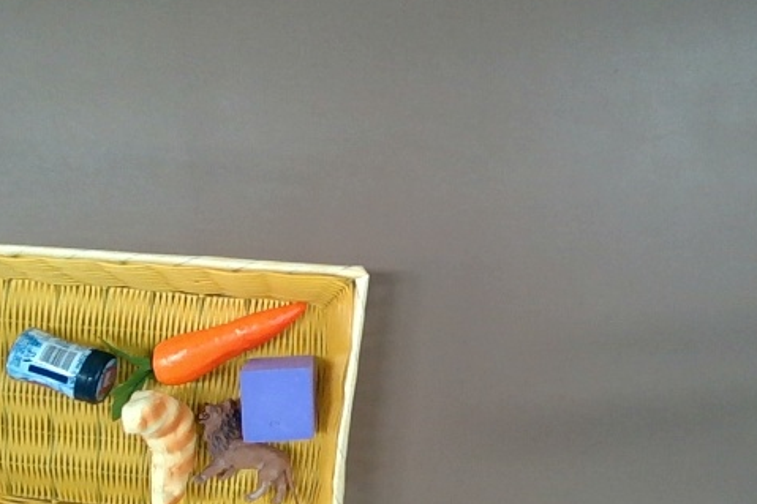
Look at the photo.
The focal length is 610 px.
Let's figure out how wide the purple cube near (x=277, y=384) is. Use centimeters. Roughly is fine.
6 centimeters
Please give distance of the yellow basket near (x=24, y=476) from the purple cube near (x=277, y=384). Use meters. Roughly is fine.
0.29 meters
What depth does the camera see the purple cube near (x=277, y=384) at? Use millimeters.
509 millimeters
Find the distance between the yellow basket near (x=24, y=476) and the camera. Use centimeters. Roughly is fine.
59 centimeters
